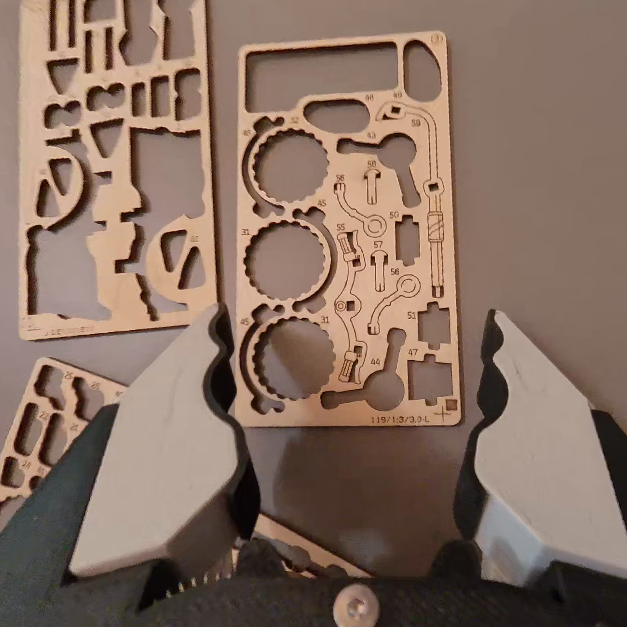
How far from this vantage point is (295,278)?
16.9 centimetres

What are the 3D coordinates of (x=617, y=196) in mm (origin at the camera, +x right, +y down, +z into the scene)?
(122, -47, 145)

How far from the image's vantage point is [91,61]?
0.683 ft

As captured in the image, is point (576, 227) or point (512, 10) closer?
point (576, 227)

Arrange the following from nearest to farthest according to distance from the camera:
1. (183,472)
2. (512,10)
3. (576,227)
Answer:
(183,472) → (576,227) → (512,10)

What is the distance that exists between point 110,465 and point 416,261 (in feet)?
0.406

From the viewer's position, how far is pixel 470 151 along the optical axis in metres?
0.162

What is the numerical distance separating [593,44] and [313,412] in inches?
7.56

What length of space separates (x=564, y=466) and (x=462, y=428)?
0.261ft

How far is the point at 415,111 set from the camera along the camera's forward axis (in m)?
0.168

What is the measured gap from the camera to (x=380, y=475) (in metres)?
0.147

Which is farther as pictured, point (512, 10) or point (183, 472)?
point (512, 10)

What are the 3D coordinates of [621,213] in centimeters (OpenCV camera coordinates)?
(12.4, -3.9, 14.3)

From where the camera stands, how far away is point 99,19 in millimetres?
211

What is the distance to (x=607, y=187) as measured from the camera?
5.76 inches

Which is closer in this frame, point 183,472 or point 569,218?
point 183,472

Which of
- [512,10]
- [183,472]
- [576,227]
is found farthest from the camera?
[512,10]

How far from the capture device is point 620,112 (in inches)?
5.92

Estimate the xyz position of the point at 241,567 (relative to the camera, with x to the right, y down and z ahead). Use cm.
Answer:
(-1.0, 3.9, 5.7)

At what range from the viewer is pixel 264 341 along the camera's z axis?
0.167m

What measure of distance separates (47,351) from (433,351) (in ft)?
0.551

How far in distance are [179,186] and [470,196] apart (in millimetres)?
127

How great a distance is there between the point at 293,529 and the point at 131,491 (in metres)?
0.100
